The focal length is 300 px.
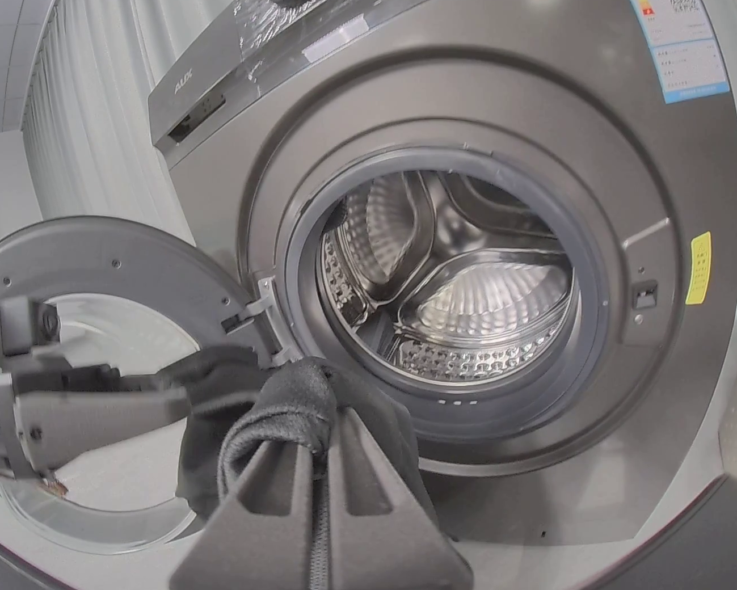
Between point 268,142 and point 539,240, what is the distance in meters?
0.461

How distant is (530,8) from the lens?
0.130m

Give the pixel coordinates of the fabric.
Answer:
(284, 408)

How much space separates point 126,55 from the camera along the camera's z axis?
30.40 inches

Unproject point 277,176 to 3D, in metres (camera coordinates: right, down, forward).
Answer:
(-0.093, -0.123, 0.279)

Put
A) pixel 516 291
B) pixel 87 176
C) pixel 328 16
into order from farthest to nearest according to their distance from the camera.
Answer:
1. pixel 87 176
2. pixel 516 291
3. pixel 328 16

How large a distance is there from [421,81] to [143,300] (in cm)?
34.2

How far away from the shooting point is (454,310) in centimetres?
59.6

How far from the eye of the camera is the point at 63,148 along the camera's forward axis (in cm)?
127.7

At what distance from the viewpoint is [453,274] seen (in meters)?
0.569

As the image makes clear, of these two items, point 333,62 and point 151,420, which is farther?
point 333,62

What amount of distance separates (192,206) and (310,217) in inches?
7.71

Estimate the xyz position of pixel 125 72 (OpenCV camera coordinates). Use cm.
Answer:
(-110.8, -101.6, 82.1)

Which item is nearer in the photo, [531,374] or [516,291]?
[531,374]

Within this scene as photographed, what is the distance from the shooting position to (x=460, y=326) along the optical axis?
0.591 meters

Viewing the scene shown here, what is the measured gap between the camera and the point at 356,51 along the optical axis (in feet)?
0.601

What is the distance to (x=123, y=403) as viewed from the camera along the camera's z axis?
0.116 metres

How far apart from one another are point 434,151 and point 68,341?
0.404 m
